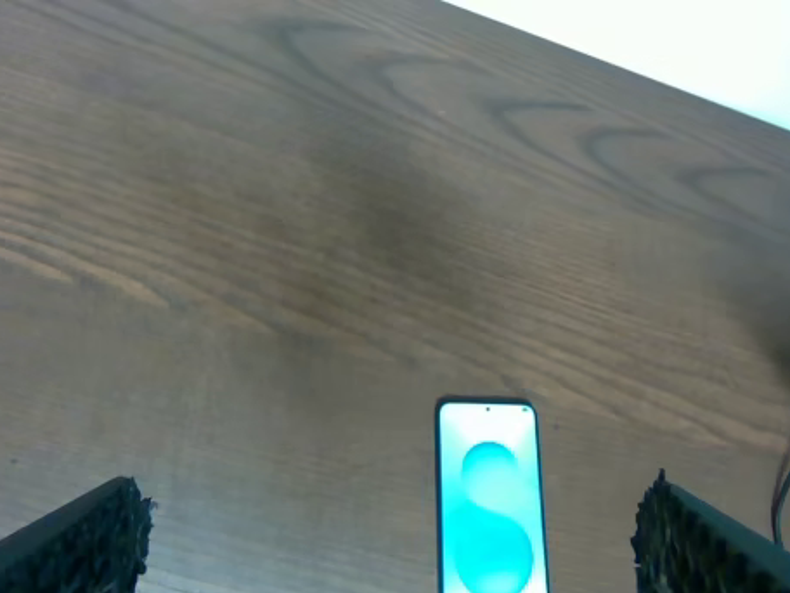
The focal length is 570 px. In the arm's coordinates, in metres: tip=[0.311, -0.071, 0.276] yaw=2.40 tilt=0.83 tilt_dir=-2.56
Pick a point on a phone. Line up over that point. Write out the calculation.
Phone: pixel (494, 592)
Spot straight below the gripper: (274, 512)
Gap right in the picture ≈ 0.144 m
Gap up in the picture ≈ -0.048 m
Picture right, in the arm's axes = (cos(yaw), sin(yaw)) = (cos(2.40), sin(2.40)) = (-0.737, 0.675)
Picture up, in the arm's axes = (-sin(yaw), cos(yaw)) = (-0.675, -0.737)
Move = gap right · picture right + gap up · picture up = 0.144 · (-0.737, 0.675) + (-0.048) · (-0.675, -0.737) = (-0.074, 0.133) m
Goal = tip + move = (0.311, -0.071) + (-0.074, 0.133) = (0.237, 0.062) m
Distance to move = √((-0.074)² + 0.133²) = 0.152 m
Lined up already (within 0.02 m)? 0.152 ≥ 0.02, so no
